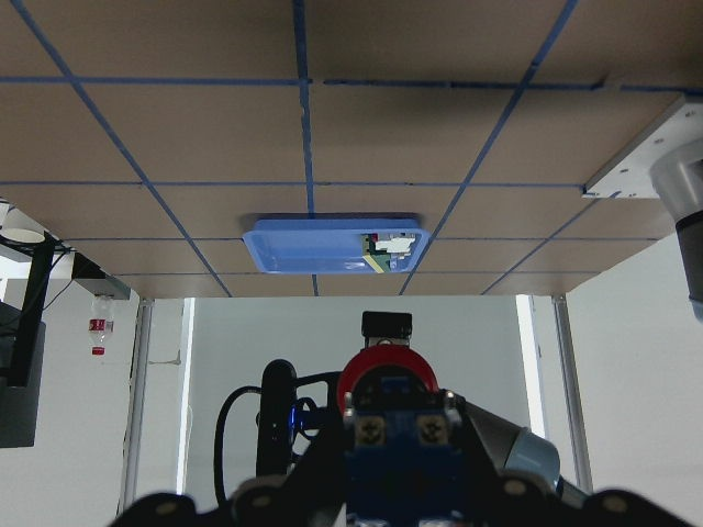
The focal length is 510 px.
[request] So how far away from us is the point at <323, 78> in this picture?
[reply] The point at <323, 78> sits about 0.535 m away.
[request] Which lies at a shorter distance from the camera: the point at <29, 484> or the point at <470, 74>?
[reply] The point at <470, 74>.
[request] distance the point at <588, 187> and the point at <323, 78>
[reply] The distance is about 0.478 m.
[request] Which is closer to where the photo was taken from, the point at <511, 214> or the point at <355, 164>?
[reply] The nearer one is the point at <355, 164>.
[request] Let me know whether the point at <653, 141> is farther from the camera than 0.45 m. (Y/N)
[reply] Y.
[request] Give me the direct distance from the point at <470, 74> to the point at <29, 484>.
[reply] About 2.661 m apart.
